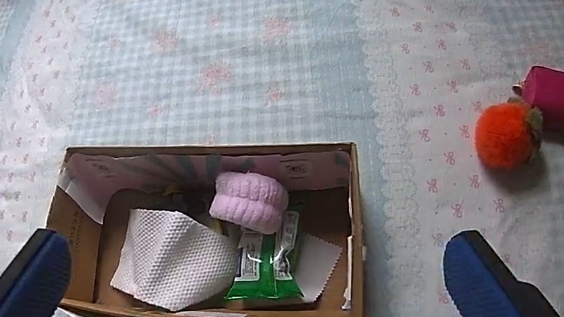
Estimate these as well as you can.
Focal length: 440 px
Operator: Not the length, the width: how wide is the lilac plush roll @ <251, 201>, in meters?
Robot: 0.068 m or so.
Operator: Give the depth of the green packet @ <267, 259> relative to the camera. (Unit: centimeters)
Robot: The green packet @ <267, 259> sits about 41.3 cm away.
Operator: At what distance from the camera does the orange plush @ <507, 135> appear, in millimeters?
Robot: The depth is 398 mm.
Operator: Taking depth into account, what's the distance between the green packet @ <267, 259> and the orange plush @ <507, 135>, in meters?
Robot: About 0.273 m, straight-line.
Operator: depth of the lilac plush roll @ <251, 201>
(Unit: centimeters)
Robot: Its depth is about 41.0 cm.
